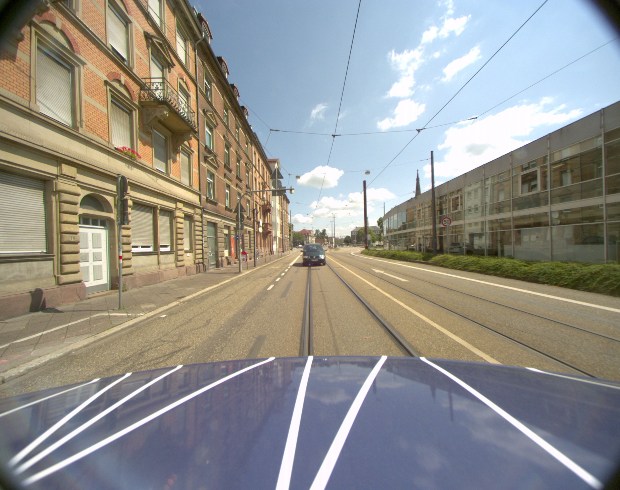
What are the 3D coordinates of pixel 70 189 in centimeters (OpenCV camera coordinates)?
(-688, -166, 623)

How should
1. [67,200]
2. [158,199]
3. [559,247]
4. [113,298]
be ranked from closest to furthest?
[67,200]
[113,298]
[158,199]
[559,247]

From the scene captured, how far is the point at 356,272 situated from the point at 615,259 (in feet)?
36.8

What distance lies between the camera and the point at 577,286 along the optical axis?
21.6 feet

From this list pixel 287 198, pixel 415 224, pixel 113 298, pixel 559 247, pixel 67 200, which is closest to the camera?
pixel 67 200

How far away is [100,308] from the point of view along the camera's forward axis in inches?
242

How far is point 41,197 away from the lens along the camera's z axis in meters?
5.73

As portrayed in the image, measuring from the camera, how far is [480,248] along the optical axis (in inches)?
784

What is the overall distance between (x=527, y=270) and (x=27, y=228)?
52.6ft

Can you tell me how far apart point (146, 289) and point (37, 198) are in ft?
13.8

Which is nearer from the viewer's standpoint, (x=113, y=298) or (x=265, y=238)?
(x=113, y=298)

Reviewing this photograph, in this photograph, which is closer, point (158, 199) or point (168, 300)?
point (168, 300)

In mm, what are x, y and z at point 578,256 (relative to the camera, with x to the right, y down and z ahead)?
(13367, 441, 10868)

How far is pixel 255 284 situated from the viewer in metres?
9.84

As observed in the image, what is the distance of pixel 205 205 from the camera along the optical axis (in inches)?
559

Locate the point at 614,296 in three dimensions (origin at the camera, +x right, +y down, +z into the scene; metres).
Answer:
(7.96, 1.29, 5.71)

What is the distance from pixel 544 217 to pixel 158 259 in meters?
21.3

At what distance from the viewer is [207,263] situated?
14.6 meters

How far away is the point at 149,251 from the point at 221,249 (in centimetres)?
682

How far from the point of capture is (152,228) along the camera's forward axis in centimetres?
972

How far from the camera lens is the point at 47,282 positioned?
18.7ft

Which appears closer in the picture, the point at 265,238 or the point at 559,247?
the point at 559,247

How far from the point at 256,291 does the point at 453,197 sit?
19754mm
